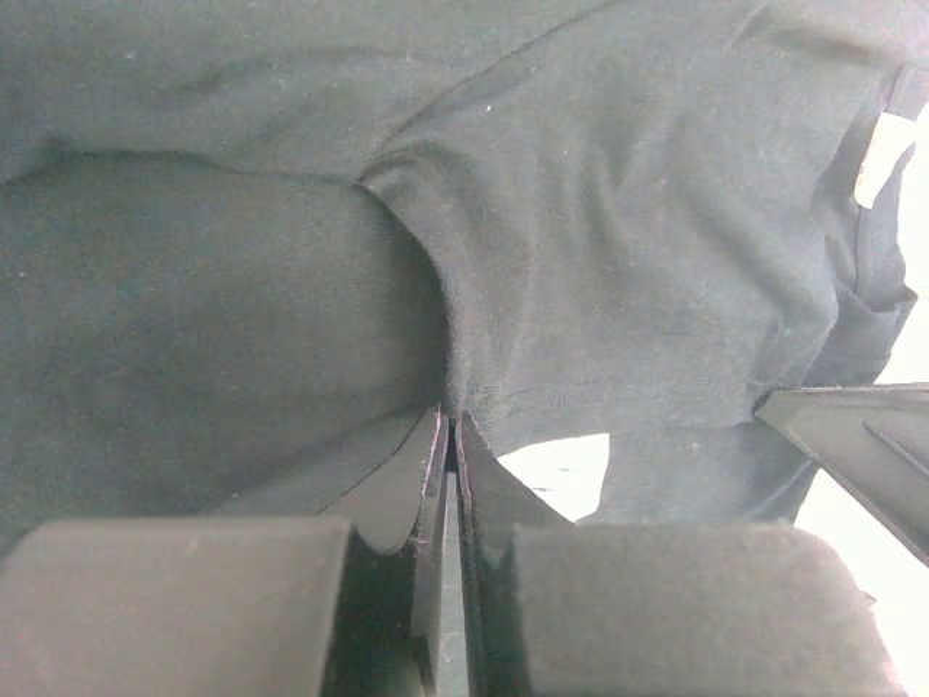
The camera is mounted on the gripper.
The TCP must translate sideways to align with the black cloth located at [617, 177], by 5 cm right.
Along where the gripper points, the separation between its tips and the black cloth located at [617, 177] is 7 cm.
